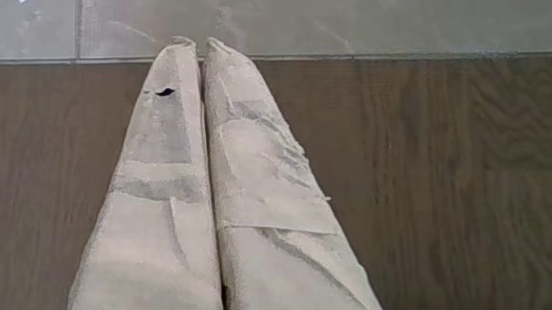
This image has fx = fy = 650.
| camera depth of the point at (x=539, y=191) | 77.4 centimetres |
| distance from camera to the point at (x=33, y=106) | 68.3 centimetres |
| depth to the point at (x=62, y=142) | 68.0 centimetres |
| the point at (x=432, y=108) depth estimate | 77.7 centimetres |
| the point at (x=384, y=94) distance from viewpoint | 77.0 centimetres |
